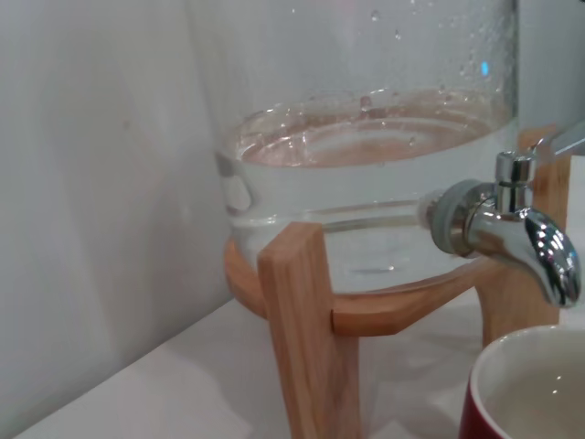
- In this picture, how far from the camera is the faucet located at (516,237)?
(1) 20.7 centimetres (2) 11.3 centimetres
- 1
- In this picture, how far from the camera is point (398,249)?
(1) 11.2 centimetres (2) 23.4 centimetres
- 2
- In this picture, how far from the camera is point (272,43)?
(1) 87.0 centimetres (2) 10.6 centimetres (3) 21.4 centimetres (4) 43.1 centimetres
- 3
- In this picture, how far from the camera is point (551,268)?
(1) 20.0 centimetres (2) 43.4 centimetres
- 1
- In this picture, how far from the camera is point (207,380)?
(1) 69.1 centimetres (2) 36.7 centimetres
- 2
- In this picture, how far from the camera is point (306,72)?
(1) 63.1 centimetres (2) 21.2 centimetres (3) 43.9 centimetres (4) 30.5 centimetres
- 2
